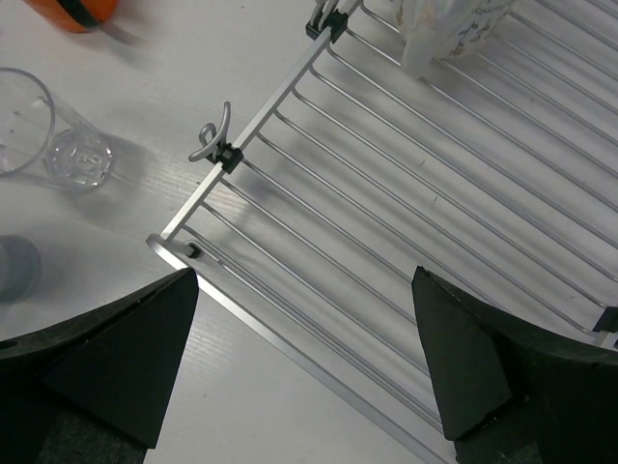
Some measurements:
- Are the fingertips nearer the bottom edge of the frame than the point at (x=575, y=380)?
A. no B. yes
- A.
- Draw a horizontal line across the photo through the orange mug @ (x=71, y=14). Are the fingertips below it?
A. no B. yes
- B.
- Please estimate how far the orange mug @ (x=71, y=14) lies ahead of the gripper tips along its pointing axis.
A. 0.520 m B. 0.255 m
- B.
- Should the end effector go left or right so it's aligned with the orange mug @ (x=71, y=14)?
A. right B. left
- B.
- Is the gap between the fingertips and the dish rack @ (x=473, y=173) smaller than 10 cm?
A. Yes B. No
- B.
